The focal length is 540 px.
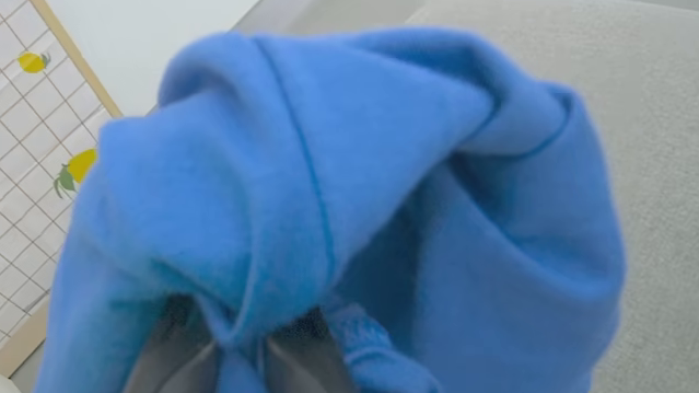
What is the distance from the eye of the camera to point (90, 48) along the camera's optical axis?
0.945 metres

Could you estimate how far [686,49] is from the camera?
1.862ft

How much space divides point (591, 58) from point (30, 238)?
809 millimetres

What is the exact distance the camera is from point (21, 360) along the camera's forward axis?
856 mm

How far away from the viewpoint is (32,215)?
0.788m

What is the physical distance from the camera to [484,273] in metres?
0.111

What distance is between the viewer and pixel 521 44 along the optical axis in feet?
2.001

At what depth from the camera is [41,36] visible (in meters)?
0.716

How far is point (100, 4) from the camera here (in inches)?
36.85

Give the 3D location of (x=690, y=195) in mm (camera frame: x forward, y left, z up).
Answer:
(462, -250, 0)

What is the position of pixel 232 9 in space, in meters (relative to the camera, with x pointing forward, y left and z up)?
(1.234, 0.271, 0.440)

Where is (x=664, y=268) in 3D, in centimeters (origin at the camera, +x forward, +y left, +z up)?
(42.8, -21.7, -5.2)

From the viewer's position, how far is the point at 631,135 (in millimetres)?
507

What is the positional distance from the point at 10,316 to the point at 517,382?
3.054 ft
